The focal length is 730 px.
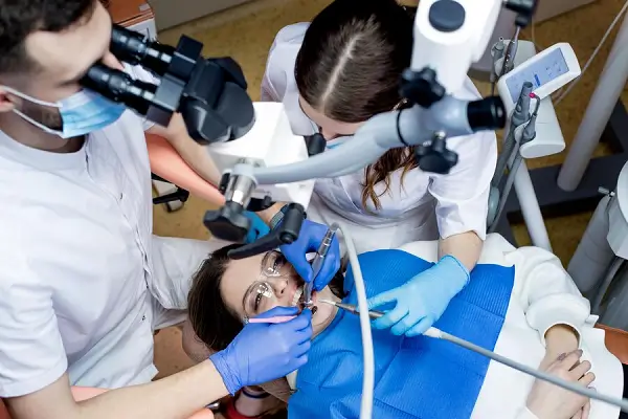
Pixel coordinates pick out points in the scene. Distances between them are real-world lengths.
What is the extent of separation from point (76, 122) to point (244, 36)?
1764 millimetres

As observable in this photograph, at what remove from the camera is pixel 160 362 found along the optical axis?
2.37 metres

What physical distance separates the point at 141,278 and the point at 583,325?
98 centimetres

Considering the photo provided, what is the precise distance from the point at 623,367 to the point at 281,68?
100 cm

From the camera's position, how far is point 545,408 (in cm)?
146

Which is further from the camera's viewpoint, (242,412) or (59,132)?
(242,412)

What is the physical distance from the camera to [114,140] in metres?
1.52

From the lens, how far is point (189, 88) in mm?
969

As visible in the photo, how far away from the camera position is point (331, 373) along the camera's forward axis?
62.1 inches

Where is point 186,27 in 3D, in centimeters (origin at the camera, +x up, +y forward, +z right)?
(72, 289, -50)

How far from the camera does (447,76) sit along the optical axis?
3.11 ft

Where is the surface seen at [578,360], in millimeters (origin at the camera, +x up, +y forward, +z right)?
(-308, 1488, 538)

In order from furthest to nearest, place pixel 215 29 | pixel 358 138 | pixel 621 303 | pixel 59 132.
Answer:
pixel 215 29
pixel 621 303
pixel 59 132
pixel 358 138

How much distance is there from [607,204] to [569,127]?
39.7 inches

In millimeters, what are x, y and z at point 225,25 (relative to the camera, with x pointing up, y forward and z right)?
(733, 2914, -353)

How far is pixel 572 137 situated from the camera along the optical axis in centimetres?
263

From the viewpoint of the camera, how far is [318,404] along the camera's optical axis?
1.56 m

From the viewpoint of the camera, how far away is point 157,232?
255 centimetres

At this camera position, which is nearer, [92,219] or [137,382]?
[92,219]

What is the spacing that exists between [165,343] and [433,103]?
1.73 metres

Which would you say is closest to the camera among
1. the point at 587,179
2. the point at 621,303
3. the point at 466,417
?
the point at 466,417

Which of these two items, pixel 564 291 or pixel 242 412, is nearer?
pixel 564 291

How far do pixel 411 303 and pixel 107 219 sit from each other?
2.09 feet
